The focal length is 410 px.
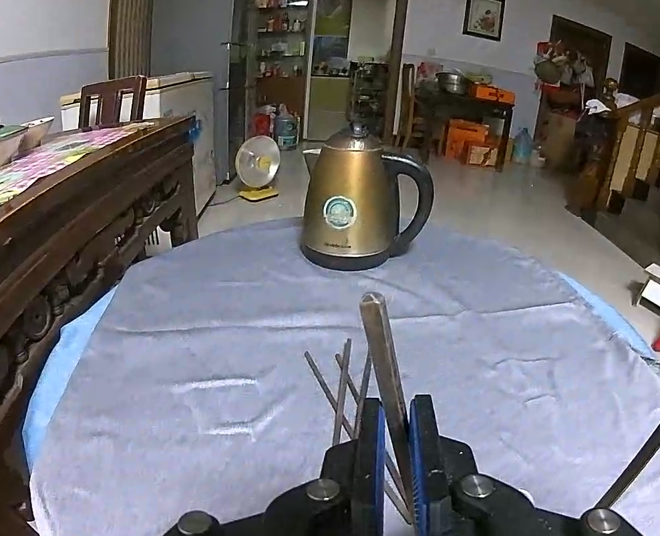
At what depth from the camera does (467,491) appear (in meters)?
0.07

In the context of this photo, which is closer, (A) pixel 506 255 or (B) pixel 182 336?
(B) pixel 182 336

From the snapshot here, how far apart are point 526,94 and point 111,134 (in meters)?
4.88

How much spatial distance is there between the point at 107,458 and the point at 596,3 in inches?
236.05

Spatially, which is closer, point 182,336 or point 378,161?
point 182,336

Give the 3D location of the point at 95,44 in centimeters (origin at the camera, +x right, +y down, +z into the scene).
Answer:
(-143.0, -133.0, 186.9)

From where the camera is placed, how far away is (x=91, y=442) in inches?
13.74

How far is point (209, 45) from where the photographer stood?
8.427ft

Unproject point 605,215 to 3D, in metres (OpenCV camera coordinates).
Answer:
(2.129, -0.458, 2.675)

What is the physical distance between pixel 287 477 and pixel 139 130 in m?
0.78

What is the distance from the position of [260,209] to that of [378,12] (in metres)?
3.21

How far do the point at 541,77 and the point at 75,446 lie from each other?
5.42 metres

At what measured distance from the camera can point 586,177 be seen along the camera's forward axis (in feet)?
9.58

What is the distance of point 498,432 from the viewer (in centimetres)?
37.7

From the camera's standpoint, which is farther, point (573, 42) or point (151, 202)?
point (573, 42)

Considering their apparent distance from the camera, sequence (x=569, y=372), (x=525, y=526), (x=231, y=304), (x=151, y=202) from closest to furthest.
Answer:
(x=525, y=526), (x=569, y=372), (x=231, y=304), (x=151, y=202)

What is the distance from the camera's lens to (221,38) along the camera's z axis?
2.55 meters

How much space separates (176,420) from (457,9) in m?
4.99

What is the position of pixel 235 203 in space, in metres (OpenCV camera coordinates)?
(-0.651, -0.445, 2.739)

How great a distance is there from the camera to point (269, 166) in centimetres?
274.3

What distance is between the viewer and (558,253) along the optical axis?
2.25 meters

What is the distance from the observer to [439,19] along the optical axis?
3.99m

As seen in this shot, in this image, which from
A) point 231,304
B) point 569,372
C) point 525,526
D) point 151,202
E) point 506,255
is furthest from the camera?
point 151,202
